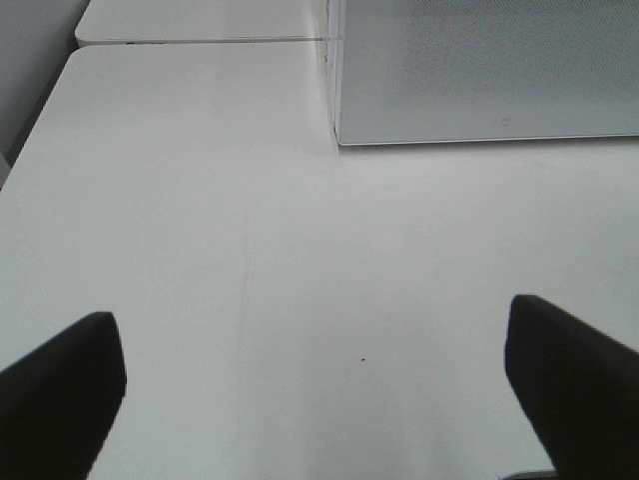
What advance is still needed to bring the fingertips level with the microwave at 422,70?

38.4 centimeters

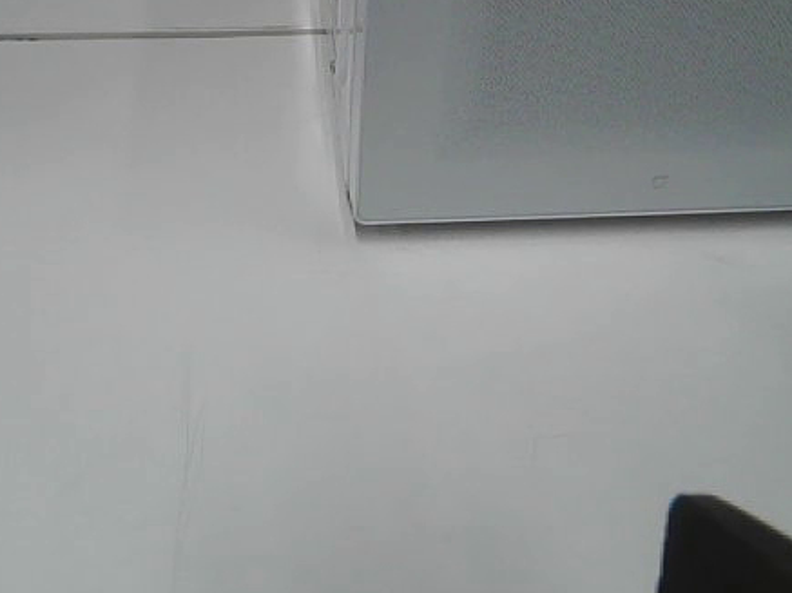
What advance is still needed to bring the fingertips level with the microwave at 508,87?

38.4 centimeters

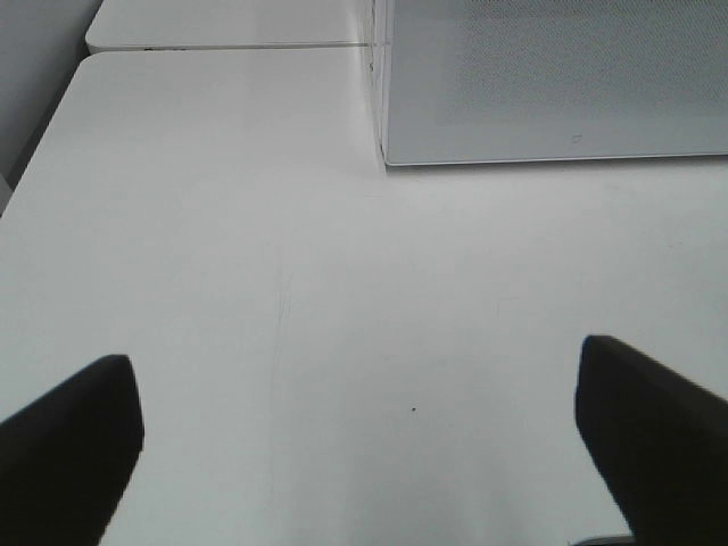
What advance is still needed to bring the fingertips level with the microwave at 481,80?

38.4 centimeters

